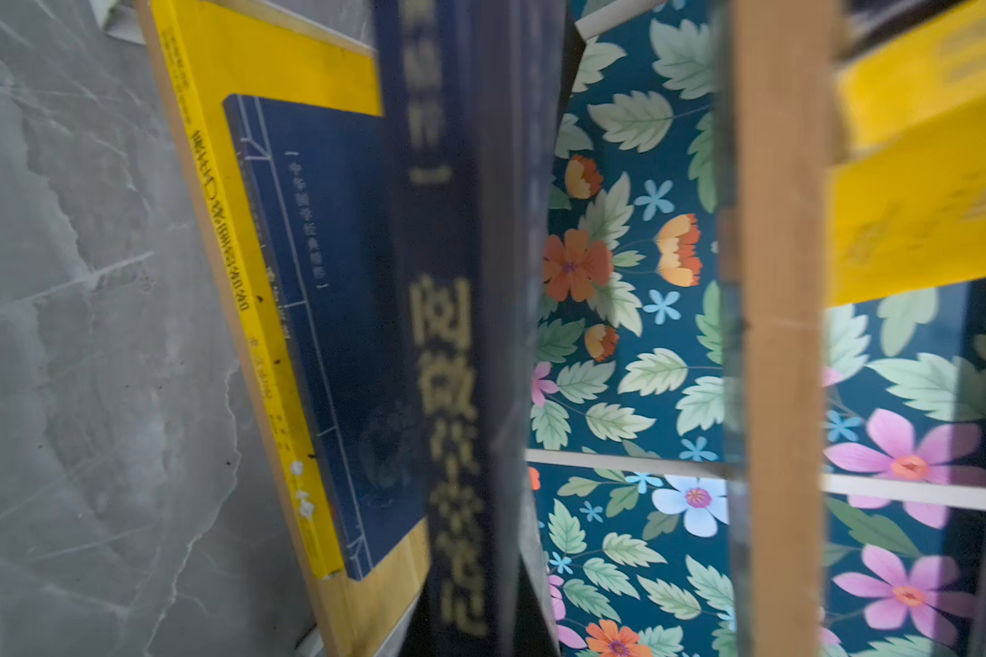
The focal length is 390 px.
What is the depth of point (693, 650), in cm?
46.5
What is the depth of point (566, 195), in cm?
37.5
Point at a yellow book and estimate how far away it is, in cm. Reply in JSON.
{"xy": [228, 53], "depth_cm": 13.2}
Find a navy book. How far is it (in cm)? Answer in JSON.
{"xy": [308, 151], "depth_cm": 14.7}
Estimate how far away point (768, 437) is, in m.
0.07
